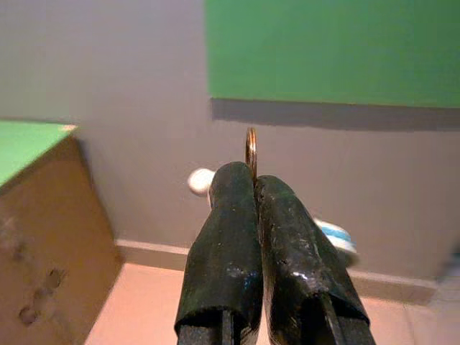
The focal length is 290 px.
The spot at (264, 100) appears at a camera distance of 53.9 cm.
How much farther the spot at (116, 265) is than the spot at (300, 86) from the camera: 39.5 cm.
The 3D distance between the spot at (190, 56) and the spot at (116, 265) comes to 68.3 cm.
As far as I can tell, the spot at (320, 12) is 43.8 cm from the camera.
